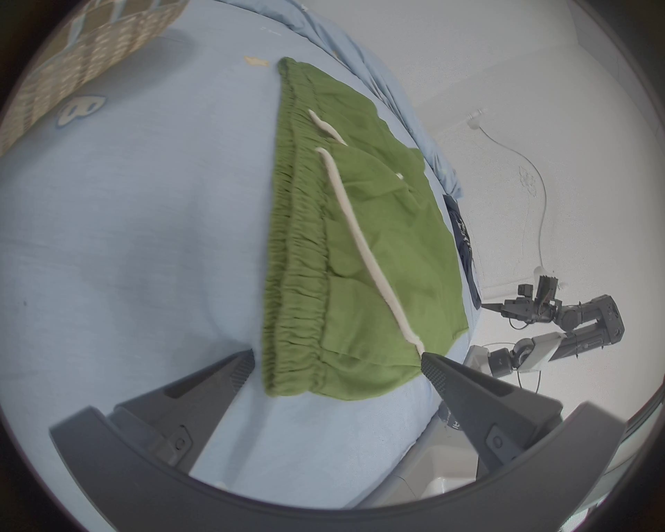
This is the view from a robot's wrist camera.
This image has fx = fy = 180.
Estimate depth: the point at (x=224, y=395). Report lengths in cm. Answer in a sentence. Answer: The z-distance from the camera to the point at (x=224, y=395) is 6.0 centimeters.
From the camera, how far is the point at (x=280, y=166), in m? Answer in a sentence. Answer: Measured from the camera, the point at (x=280, y=166) is 0.110 meters away.
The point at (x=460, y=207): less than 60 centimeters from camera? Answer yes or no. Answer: No
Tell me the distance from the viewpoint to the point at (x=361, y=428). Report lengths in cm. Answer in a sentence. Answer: The point at (x=361, y=428) appears at a camera distance of 11.8 centimeters.
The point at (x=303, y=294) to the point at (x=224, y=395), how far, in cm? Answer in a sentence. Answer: The actual distance between the point at (x=303, y=294) and the point at (x=224, y=395) is close to 6.2 centimeters.
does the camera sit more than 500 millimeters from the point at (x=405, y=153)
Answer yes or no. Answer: No
